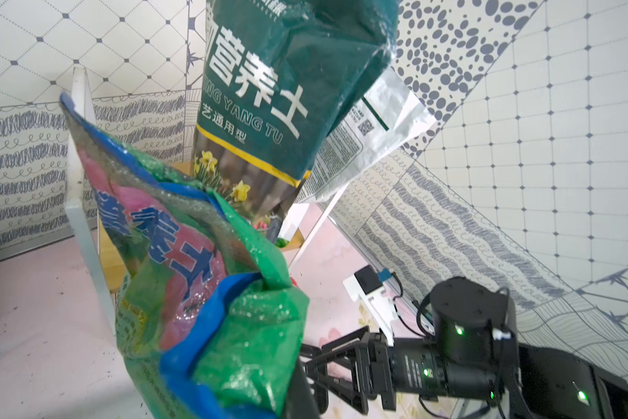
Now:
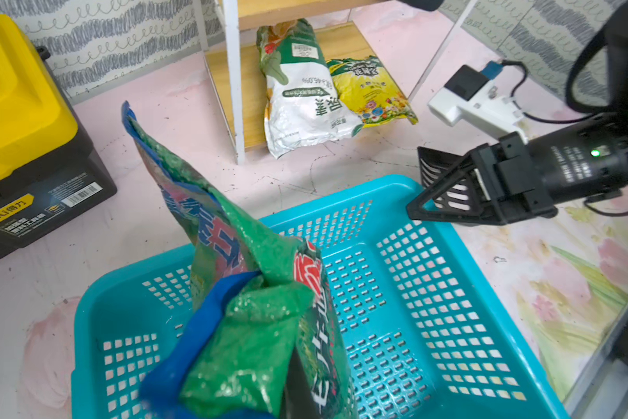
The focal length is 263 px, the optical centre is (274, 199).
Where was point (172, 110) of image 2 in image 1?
[70, 285]
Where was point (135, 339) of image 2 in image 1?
out of view
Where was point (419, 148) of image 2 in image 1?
hidden
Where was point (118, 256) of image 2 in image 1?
out of view
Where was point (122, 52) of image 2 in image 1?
[35, 224]
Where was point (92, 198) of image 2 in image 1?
out of view
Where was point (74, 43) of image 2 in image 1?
out of view
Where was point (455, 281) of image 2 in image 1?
out of view
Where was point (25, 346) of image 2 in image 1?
out of view
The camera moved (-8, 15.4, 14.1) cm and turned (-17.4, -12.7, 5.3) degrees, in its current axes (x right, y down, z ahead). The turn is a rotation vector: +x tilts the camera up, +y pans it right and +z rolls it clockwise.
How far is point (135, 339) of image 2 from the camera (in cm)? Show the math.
In image 1: out of view, so can't triangulate
Estimated depth: about 26.2 cm
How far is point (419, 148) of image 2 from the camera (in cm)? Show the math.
In image 1: hidden, so can't triangulate
Estimated depth: about 38.9 cm
